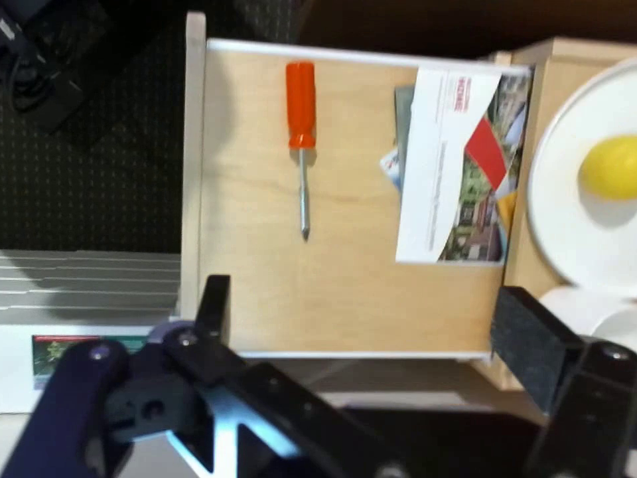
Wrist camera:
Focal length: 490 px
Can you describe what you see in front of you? Below my black gripper is a light wooden drawer or tray holding a screwdriver with an orange-red handle and some printed papers, with a yellow object on a white plate to the right.
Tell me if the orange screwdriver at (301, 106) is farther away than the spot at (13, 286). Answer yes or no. no
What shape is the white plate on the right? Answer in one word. Round
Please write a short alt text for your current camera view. A robot gripper over a wooden drawer containing a screwdriver and papers, beside a white plate.
